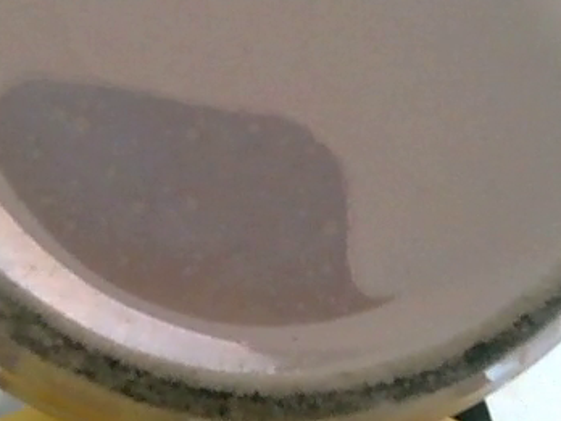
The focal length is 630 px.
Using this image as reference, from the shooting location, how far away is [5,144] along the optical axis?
48 millimetres

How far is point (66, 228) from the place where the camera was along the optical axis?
4.9 centimetres

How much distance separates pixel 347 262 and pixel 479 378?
0.051 feet

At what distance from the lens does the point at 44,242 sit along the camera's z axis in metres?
0.05

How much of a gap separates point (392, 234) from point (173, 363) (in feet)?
0.07

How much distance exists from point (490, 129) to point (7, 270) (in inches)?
1.71

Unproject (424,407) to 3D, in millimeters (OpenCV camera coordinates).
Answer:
(12, 17, 55)

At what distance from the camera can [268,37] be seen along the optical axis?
54 millimetres

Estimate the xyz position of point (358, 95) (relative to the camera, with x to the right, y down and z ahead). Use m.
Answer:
(0.007, -0.010, 0.055)

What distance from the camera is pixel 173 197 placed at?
5.1 centimetres

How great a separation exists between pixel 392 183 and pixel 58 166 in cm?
2.8

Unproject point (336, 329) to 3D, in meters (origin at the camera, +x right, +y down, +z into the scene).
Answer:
(0.005, 0.010, 0.054)

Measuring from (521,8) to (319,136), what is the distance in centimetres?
2.3

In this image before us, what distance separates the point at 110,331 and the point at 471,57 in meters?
0.04

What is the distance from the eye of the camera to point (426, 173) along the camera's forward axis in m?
0.06

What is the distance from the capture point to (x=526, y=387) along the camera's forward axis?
0.72 metres

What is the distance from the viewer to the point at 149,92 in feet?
0.17

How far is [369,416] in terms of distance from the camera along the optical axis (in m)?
0.05
